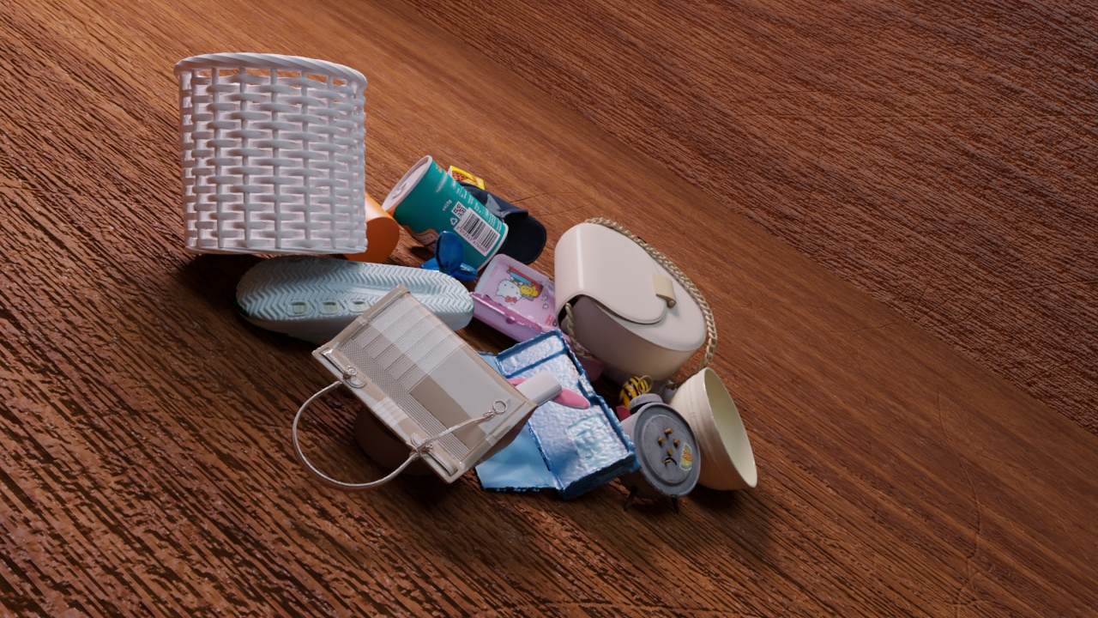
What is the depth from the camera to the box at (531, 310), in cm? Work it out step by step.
Edge pixels: (471, 293), (601, 363)
Real size parallel to the image plane ≈ 19.4 cm
Apparent size = sqrt((601 - 471)^2 + (363 - 293)^2) = 148 px
Focal length ≈ 790 px
Depth = focal length * real size / apparent size = 790 * 19.4 / 148 = 103.6 cm
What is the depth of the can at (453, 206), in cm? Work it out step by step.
Edge pixels: (400, 179), (490, 259)
Real size parallel to the image plane ≈ 16.6 cm
Apparent size = sqrt((490 - 400)^2 + (259 - 179)^2) = 120 px
Depth = focal length * real size / apparent size = 790 * 16.6 / 120 = 109.3 cm
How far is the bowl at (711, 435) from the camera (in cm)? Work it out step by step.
Edge pixels: (695, 374), (739, 489)
Real size parallel to the image plane ≈ 14.9 cm
Apparent size = sqrt((739 - 695)^2 + (489 - 374)^2) = 123 px
Depth = focal length * real size / apparent size = 790 * 14.9 / 123 = 95.7 cm
